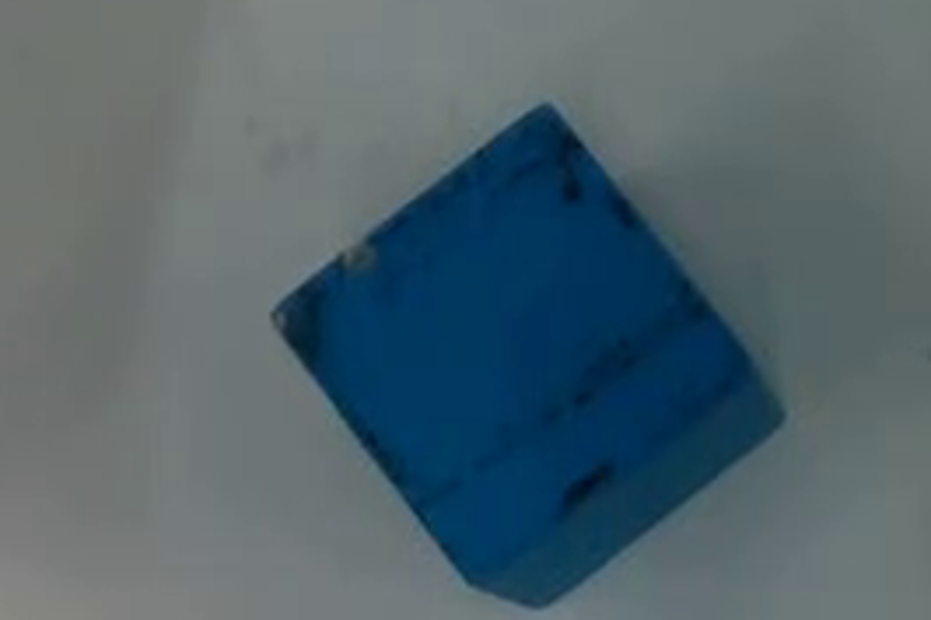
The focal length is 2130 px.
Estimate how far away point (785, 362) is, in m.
0.335
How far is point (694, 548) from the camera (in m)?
0.332
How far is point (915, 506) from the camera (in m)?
0.330
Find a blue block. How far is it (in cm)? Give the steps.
Position in the image: (512, 348)
Endpoints: (408, 207), (650, 524)
Span in the image = √((650 - 408)² + (524 - 207)²) = 399 px
Physical span ≈ 5.9 cm
Depth = focal length × physical span / span in the image = 2130 × 5.9 / 399 = 31.5 cm
